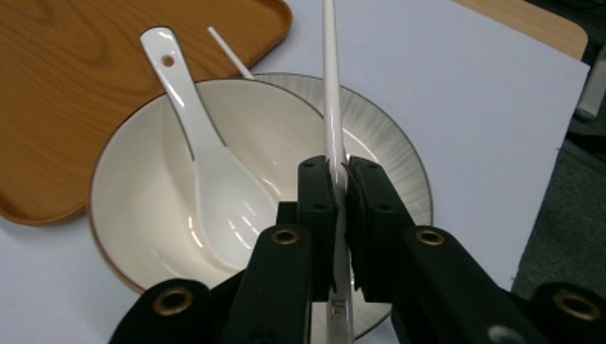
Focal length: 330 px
Prompt: Depth reading at the spoon located at <206, 172>? Use millimetres.
Response: 175 millimeters

Prompt: Depth reading at the plate located at <401, 165>? Use millimetres.
Response: 214 millimeters

Prompt: Depth reading at the spot at <580, 194>? Use millimetres.
Response: 1042 millimeters

Prompt: Depth reading at the bowl located at <137, 195>? Use millimetres.
Response: 170 millimeters

Prompt: Depth reading at the spot at <164, 33>? Use millimetres.
Response: 167 millimeters

Prompt: Depth reading at the spot at <523, 51>? Use millimetres.
Response: 315 millimeters

Prompt: Find the depth of the spot at <266, 89>. Use millimetres.
Response: 175 millimeters

Prompt: distance the spoon located at <206, 172> and the plate located at <401, 165>
Use millimetres.
Response: 120 millimeters

